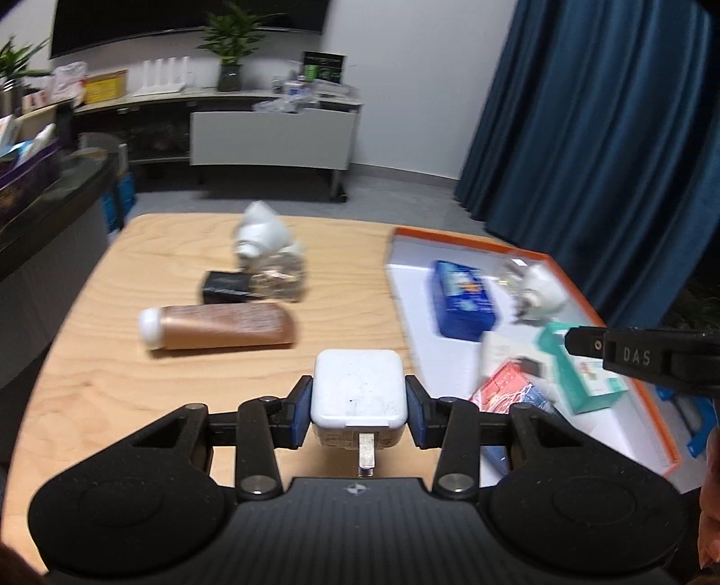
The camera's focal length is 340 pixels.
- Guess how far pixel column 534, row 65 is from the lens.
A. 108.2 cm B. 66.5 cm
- A
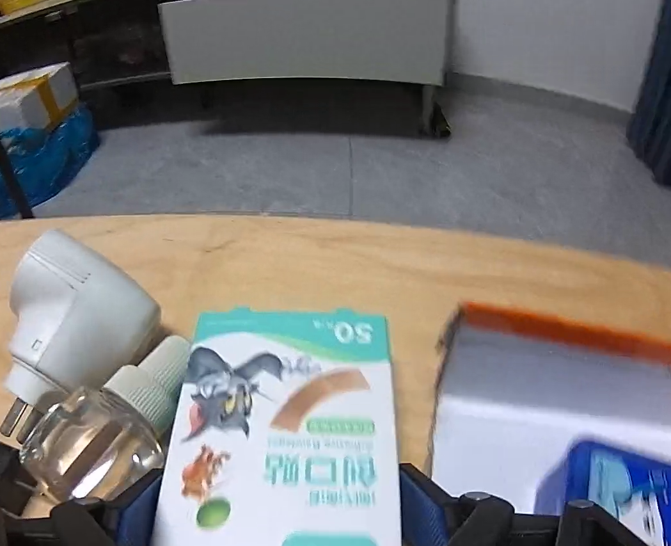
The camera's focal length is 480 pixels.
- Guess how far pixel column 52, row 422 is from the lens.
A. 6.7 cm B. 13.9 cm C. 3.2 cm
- B
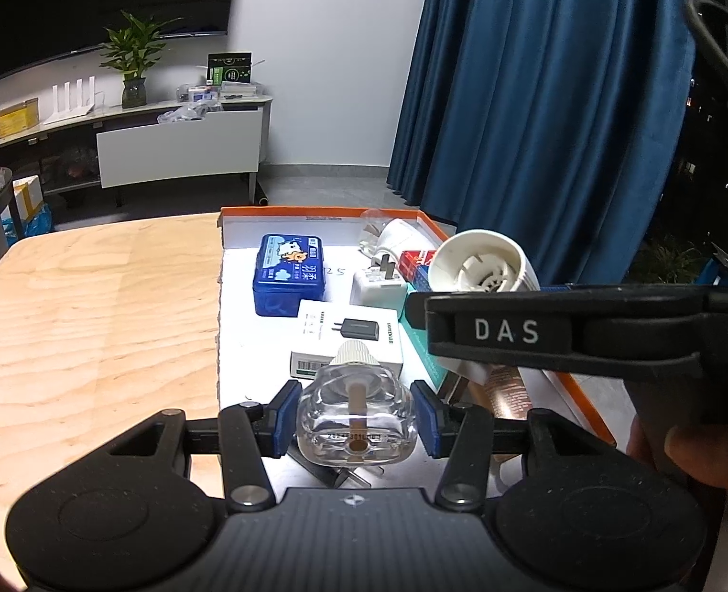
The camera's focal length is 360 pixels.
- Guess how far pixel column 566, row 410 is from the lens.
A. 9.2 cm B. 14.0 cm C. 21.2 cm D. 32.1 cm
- C
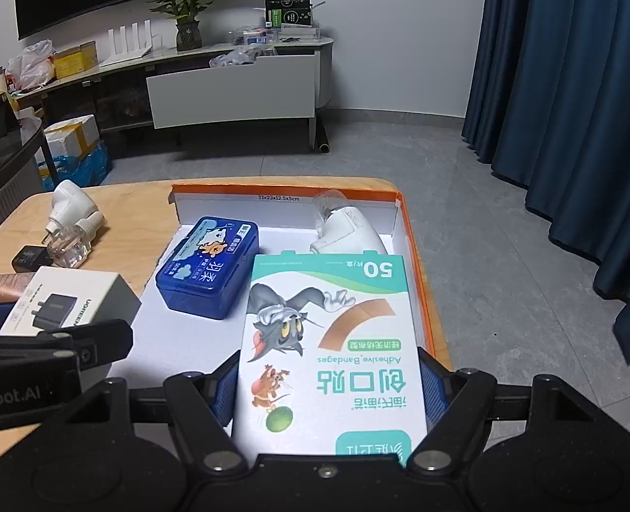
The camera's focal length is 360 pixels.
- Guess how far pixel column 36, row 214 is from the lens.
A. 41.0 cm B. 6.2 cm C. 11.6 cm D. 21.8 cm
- A
